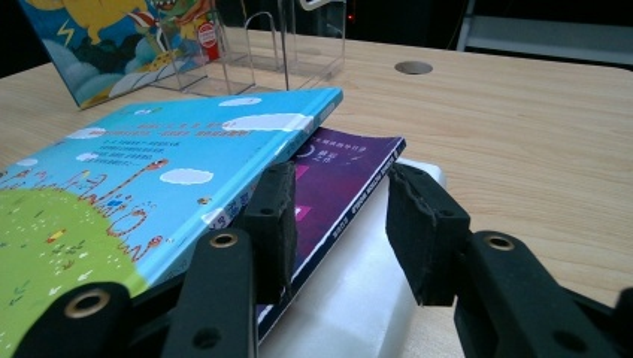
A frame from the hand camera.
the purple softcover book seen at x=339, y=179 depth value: 0.171m.
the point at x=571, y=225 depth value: 0.213m.
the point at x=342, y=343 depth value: 0.124m.
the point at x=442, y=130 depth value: 0.310m.
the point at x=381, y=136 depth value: 0.308m.
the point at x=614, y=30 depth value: 1.390m.
